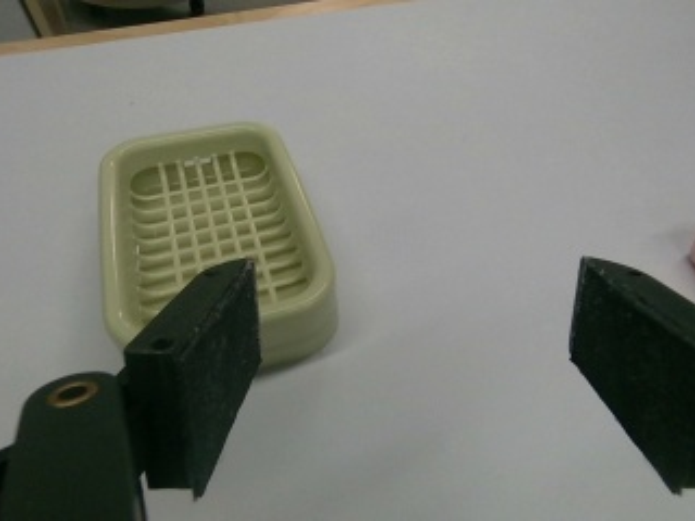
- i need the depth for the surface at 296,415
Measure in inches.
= 7.1
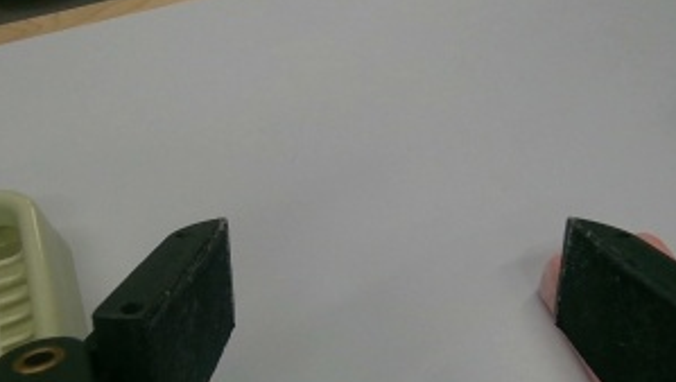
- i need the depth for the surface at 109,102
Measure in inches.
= 11.8
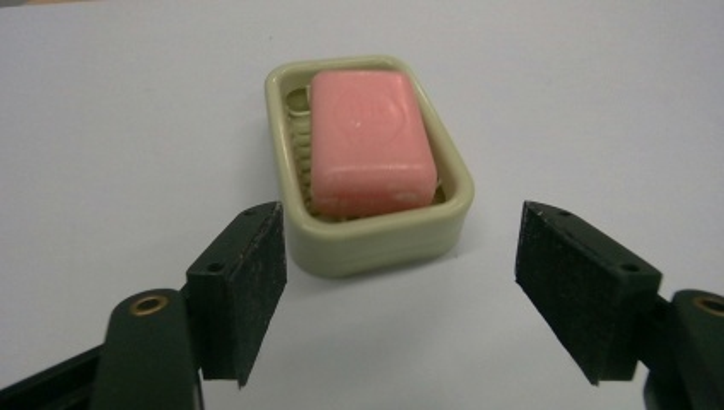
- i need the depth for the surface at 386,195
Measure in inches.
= 6.2
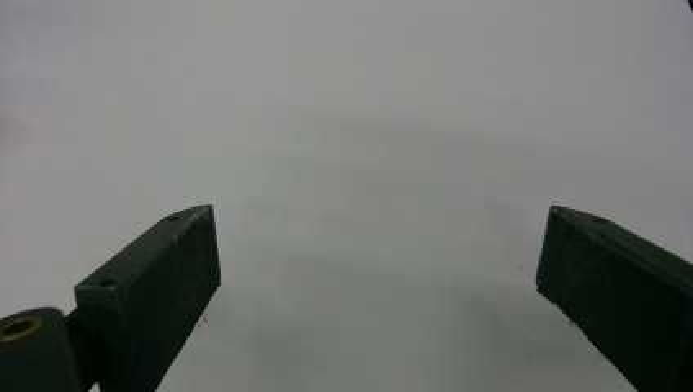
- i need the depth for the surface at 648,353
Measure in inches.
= 2.4
